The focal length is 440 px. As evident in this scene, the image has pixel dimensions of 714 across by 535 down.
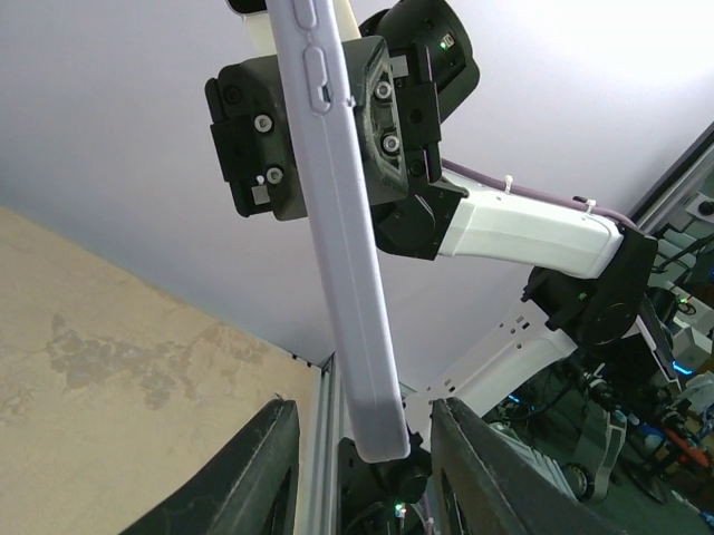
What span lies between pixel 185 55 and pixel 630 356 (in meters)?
1.708

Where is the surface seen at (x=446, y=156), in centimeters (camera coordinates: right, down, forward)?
(14.0, -17.8, 69.0)

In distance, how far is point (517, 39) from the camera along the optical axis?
2.061ft

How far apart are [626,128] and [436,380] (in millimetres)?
517

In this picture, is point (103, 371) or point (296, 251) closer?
point (103, 371)

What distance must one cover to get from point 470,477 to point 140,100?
0.729m

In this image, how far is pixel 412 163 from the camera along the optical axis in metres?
0.204

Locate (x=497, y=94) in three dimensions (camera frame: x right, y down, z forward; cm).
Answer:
(21.0, -26.5, 65.6)

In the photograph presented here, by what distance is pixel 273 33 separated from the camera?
79mm

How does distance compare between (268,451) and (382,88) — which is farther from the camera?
(382,88)

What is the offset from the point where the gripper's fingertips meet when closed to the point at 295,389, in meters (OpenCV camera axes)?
(-0.099, 0.153, 0.578)

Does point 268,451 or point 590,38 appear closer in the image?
point 268,451

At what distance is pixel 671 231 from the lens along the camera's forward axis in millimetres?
722

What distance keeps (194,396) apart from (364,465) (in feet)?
0.784

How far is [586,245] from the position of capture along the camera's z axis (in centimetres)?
37.4

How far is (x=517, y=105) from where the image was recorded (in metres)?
0.664

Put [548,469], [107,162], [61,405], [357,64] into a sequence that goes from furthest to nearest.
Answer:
[548,469], [107,162], [61,405], [357,64]

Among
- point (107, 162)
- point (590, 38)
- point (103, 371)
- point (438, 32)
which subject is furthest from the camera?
point (107, 162)

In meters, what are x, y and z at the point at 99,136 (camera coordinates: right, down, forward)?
(-0.396, -0.203, 0.661)

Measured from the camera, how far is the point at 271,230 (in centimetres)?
73.0

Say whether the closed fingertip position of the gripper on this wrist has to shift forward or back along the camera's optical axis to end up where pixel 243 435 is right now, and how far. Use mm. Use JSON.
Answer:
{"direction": "back", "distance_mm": 21}

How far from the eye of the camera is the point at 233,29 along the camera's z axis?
61.5 centimetres

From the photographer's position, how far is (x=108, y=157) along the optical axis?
2.209ft

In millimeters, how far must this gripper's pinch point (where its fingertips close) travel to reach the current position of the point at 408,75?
164

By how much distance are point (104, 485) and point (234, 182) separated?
1.170 feet

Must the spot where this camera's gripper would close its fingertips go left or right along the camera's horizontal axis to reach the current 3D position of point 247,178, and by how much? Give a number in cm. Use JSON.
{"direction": "left", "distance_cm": 5.4}

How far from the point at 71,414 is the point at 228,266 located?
0.354 m
